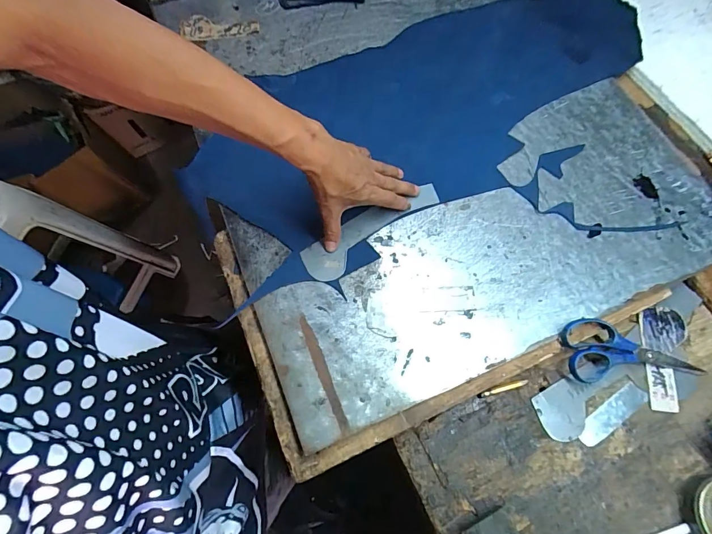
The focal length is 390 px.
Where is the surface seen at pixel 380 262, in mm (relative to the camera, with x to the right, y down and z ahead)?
(31, -6, 492)

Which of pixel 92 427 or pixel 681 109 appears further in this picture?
pixel 681 109

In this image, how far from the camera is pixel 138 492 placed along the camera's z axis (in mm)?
267

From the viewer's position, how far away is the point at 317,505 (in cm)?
112.5

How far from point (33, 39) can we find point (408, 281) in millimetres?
396

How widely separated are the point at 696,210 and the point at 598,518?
41.1cm

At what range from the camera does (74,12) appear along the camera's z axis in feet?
0.86

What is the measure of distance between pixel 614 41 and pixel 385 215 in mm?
480

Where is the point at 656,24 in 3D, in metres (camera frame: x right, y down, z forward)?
(0.485, -0.391, 0.623)

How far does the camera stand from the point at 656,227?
0.51m

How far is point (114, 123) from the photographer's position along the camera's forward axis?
152.3 cm

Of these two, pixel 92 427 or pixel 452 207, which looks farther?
pixel 452 207

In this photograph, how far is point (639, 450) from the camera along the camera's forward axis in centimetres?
43.3

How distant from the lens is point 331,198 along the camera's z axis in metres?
0.43

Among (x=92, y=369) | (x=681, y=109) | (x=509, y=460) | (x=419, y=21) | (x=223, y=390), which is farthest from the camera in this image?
(x=419, y=21)

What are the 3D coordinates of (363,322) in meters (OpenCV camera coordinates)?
(0.008, 0.066, 0.460)

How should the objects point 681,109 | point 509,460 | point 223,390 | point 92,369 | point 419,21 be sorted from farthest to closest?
point 419,21 > point 681,109 > point 223,390 > point 509,460 > point 92,369

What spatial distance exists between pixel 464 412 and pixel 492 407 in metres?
0.03

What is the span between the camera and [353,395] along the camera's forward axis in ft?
1.38

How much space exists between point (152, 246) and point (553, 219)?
4.506 ft

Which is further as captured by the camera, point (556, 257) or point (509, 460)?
point (556, 257)

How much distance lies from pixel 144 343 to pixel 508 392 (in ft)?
1.29

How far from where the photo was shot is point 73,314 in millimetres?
277
